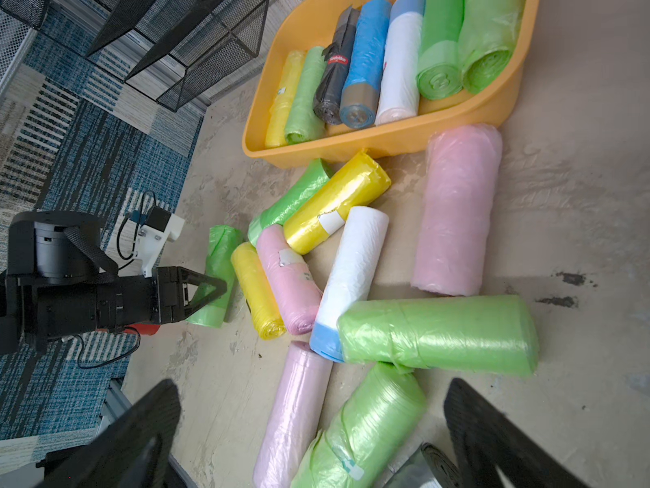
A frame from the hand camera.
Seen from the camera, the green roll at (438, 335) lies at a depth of 0.21 metres.
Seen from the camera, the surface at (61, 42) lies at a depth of 0.56 metres.
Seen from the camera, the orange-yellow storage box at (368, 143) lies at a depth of 0.28 metres.
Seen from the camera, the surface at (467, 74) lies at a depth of 0.26 metres.
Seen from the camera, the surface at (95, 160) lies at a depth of 0.61 metres.
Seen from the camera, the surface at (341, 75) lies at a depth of 0.36 metres.
